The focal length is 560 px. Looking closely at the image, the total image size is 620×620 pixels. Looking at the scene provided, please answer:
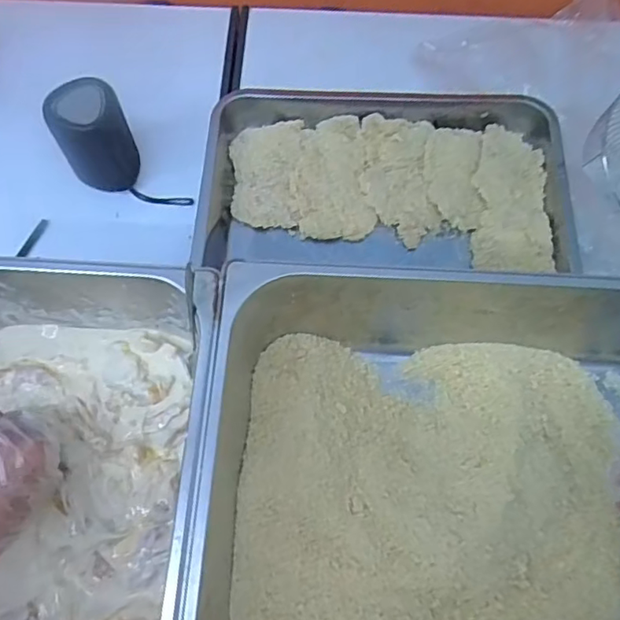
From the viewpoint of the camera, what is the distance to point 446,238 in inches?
24.01

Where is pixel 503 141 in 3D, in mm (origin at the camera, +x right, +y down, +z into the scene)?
(216, -189, 631)

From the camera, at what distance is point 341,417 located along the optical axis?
505 millimetres

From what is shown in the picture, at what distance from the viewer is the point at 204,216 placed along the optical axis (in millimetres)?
577

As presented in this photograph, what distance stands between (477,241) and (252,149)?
0.266m

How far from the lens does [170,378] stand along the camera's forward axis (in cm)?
51.0

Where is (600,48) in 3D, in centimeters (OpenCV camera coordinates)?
(34.9, -31.4, 67.8)

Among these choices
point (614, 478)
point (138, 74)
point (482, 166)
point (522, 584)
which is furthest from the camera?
point (138, 74)

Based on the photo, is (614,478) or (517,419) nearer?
(614,478)

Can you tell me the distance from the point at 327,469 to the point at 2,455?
9.81 inches

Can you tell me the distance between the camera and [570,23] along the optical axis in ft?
2.308

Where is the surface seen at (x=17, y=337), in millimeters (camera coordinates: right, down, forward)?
(-273, 25, 528)

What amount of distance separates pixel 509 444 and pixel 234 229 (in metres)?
0.348

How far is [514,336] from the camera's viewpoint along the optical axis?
51.3 cm

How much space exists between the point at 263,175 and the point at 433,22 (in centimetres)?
32.3

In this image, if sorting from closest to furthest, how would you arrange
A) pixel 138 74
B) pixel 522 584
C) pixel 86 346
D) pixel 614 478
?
pixel 614 478, pixel 522 584, pixel 86 346, pixel 138 74

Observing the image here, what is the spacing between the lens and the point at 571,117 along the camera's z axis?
0.612 m

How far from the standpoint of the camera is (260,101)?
640mm

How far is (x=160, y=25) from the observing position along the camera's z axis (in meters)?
0.721

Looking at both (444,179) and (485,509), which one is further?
(444,179)

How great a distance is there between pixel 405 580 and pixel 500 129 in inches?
18.90

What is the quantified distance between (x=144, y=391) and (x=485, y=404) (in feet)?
1.025

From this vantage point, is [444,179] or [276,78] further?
[276,78]
